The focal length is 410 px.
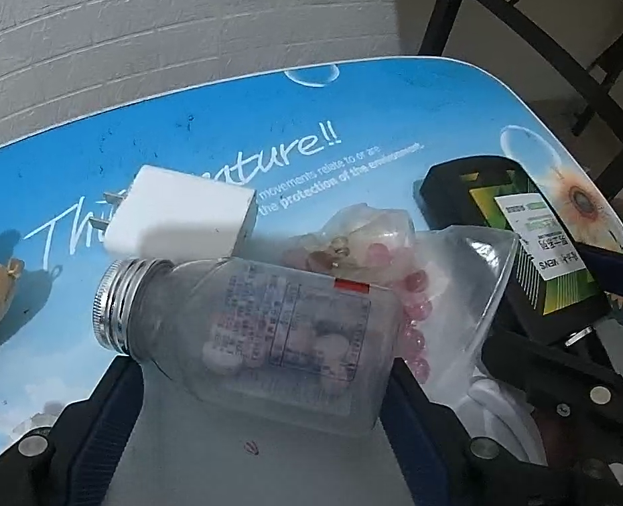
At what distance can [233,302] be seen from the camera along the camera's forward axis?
102 mm

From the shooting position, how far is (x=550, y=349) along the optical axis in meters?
0.10

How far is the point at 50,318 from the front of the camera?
0.420 feet

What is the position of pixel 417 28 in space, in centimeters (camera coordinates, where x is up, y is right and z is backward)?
(43.6, 22.0, -70.2)

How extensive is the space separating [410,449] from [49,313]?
0.13 metres

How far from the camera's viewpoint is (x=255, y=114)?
19.7cm

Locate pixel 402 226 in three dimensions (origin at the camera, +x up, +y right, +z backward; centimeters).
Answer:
(1.0, 3.3, -14.7)

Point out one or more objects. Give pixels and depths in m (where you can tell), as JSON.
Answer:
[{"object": "blue picture table", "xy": [187, 132], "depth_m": 0.185}, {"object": "clear bottle", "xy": [254, 332]}, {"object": "white charger", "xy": [181, 222], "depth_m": 0.130}]

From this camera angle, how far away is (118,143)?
0.18 metres

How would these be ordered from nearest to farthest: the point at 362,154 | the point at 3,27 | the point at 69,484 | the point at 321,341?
1. the point at 69,484
2. the point at 321,341
3. the point at 362,154
4. the point at 3,27

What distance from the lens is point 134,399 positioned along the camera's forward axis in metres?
0.10

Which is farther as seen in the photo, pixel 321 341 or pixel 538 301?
pixel 538 301

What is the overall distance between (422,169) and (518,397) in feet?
0.37

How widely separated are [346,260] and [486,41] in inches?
35.97

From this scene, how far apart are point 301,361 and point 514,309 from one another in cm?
8.3

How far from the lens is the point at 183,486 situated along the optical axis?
0.11 meters

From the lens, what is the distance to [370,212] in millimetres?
157

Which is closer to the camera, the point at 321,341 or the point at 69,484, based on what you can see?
the point at 69,484
